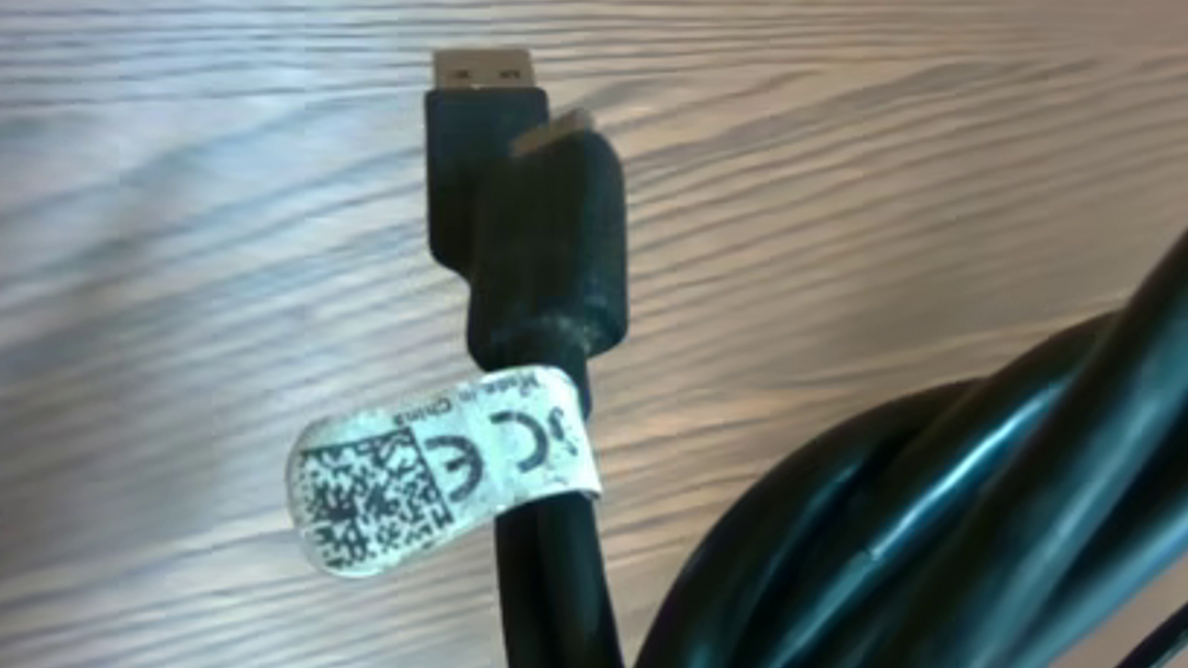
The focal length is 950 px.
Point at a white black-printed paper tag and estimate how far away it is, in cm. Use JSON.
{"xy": [408, 471], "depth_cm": 7.7}
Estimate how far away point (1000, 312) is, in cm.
45.2
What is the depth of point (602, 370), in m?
0.342
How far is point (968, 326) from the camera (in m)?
0.441
